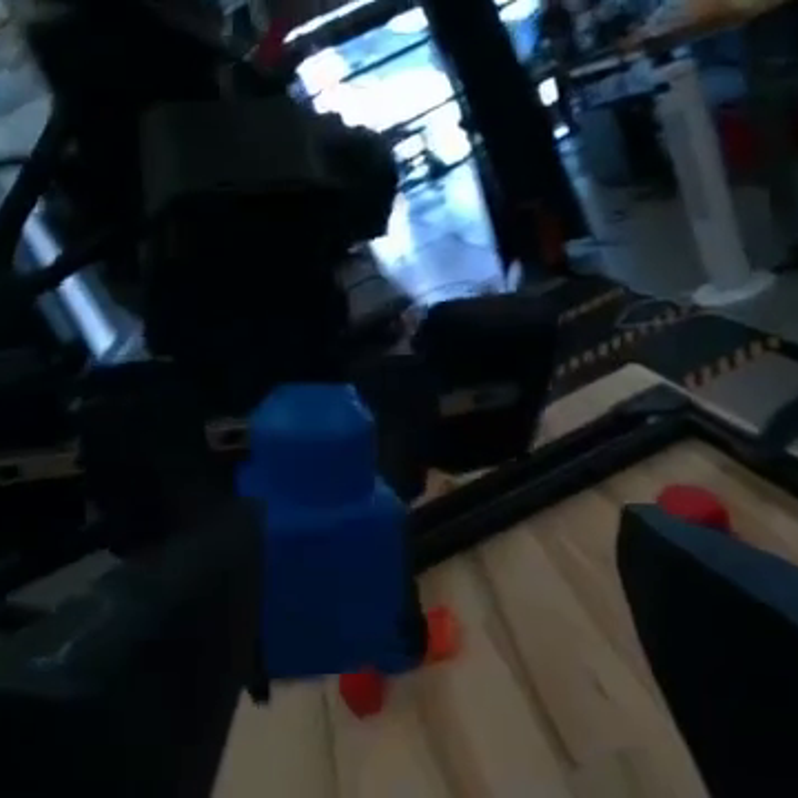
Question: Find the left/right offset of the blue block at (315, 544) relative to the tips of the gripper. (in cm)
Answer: The sideways correction needed to align the end effector with the blue block at (315, 544) is 2.4 cm left.

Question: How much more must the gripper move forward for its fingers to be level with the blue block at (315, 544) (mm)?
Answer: The approach depth from the fingertips to the blue block at (315, 544) is about 27 mm.

